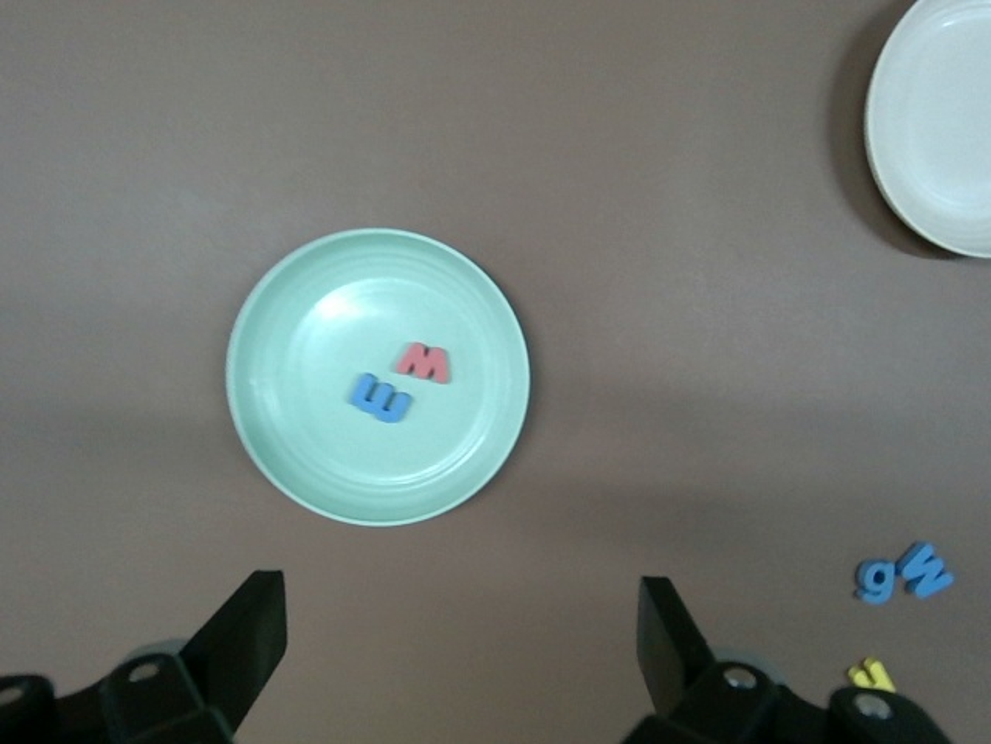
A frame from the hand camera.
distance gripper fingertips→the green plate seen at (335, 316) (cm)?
Approx. 29.1 cm
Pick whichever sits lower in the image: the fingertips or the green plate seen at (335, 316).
The fingertips
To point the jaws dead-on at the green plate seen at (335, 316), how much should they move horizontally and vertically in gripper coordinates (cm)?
10.4 cm to the left, then 8.2 cm up
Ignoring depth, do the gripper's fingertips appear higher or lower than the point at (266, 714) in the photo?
Higher
